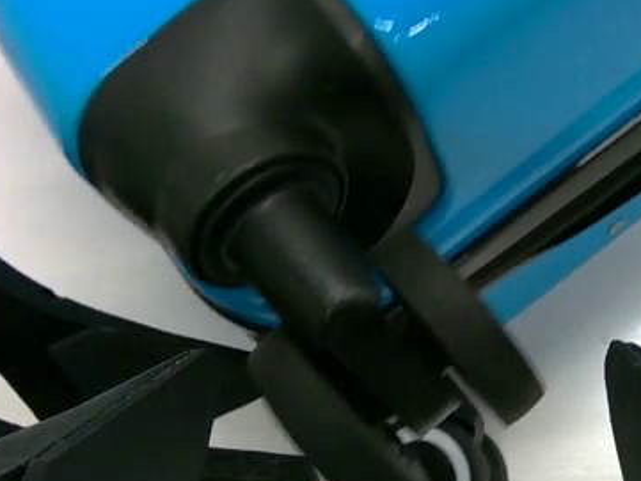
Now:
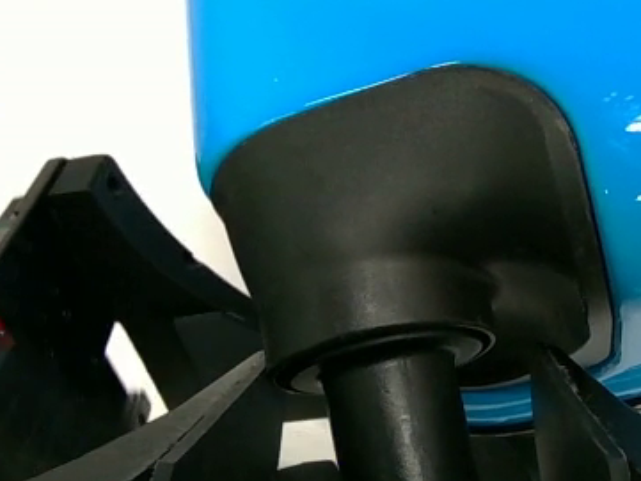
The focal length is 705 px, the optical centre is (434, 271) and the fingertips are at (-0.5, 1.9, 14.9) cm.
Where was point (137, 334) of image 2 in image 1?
[15, 378]
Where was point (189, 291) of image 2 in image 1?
[56, 315]
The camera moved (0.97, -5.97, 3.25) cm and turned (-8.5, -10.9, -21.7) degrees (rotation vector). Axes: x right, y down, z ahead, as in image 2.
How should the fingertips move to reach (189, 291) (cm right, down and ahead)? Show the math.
Match in image 1: (56, 315)
Lens distortion: small
Without the rotation = (56, 315) rotated by (8.5, 10.9, 21.7) degrees = (236, 103)
Parallax in y = 103 − 291 = -188 px
Pixels from centre = 103 − 271 = -168 px
Depth = (focal length × move down − pixels from centre × move ahead) / parallax = (705 × (-5.97) − (-168) × 3.25) / (-188) = (-4208.85 − (-546)) / (-188) = -3662.85 / (-188) = 19.5 cm
Right of the camera = (x − centre x) × depth / focal length = (189 − 434) × 19.5 / 705 = -6.8 cm
Down from the camera = (y − centre y) × depth / focal length = (291 − 271) × 19.5 / 705 = 0.6 cm
Offset = (right, down, depth) − fingertips = (-6.8, 0.6, 19.5) − (-0.5, 1.9, 14.9) = (-6.3, -1.3, 4.6) cm
Between the fingers? no
